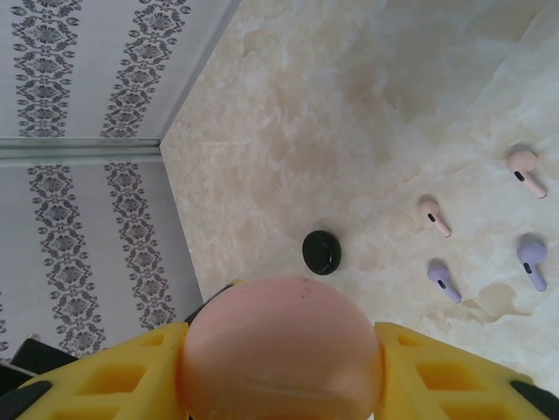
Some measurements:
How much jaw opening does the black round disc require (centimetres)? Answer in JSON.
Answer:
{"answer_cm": 4.4}
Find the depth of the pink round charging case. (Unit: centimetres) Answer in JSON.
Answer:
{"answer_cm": 7.5}
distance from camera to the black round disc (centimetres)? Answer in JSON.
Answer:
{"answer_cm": 36.6}
